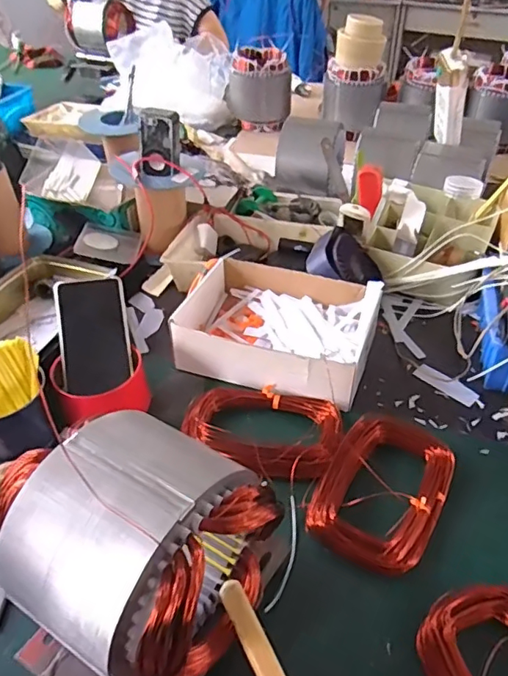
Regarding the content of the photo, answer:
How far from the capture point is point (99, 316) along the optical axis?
0.655m

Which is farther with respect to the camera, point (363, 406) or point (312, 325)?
point (312, 325)

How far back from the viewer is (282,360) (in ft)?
2.113

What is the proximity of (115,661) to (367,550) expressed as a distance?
0.268 metres

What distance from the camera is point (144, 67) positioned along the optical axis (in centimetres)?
142.8

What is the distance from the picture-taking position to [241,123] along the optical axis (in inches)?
58.46

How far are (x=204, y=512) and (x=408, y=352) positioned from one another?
0.498 metres

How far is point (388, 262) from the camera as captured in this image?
0.835 metres

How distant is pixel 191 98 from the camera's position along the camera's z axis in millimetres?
1477

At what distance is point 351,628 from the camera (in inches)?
17.41

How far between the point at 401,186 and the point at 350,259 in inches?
8.45

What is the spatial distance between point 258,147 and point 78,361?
3.227 ft

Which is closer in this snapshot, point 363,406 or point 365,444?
point 365,444

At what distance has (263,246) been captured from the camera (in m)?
0.936

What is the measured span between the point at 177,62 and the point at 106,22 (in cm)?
51.8

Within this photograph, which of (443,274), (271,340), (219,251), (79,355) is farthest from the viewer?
(219,251)

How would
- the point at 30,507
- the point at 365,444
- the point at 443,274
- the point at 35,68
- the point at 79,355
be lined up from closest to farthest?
the point at 30,507 → the point at 365,444 → the point at 79,355 → the point at 443,274 → the point at 35,68

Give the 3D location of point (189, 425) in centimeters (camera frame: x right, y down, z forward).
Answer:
(-7.6, 10.5, 61.7)

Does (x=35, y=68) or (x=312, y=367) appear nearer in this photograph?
(x=312, y=367)

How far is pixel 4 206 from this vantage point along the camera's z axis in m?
0.920

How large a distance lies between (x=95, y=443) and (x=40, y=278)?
541 mm

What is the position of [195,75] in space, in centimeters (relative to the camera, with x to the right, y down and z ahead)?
(-15.6, -71.2, 147.6)

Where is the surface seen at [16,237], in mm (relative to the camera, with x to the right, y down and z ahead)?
(-418, -175, 958)
